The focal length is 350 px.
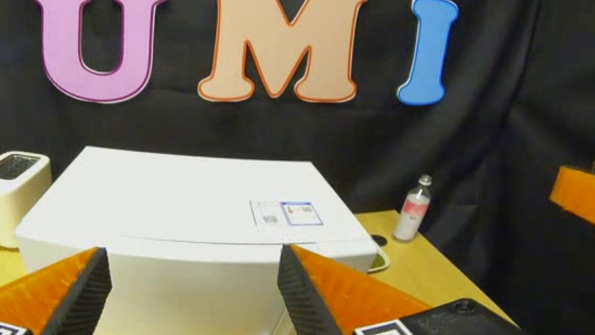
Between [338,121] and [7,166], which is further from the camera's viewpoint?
[338,121]

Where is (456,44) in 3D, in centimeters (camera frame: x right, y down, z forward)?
(42.6, -31.2, 76.6)

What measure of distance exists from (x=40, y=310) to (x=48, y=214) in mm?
294

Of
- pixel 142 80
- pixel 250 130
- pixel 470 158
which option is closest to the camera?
pixel 142 80

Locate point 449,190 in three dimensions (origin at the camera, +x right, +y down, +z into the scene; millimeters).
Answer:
(451, 95, 954)

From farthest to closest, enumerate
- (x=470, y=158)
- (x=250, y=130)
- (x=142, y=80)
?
(x=470, y=158) > (x=250, y=130) > (x=142, y=80)

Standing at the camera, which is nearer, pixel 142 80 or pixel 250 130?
pixel 142 80

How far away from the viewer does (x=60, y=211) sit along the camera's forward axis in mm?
320

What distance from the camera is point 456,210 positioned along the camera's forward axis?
100.0 cm

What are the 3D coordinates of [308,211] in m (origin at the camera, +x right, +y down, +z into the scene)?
(0.016, 0.064, 0.440)

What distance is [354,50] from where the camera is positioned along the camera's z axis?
2.341 ft

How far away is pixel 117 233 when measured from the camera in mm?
320

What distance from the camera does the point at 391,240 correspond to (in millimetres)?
810

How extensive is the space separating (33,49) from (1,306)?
0.777 meters

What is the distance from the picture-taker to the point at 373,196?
885mm

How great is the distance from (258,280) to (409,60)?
25.29 inches

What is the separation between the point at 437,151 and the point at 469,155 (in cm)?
14.4

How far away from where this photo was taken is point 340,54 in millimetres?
709

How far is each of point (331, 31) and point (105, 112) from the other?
1.759 ft

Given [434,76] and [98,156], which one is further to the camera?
[434,76]

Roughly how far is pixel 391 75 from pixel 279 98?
27.2cm

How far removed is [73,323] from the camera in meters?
0.090

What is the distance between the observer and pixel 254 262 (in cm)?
33.7
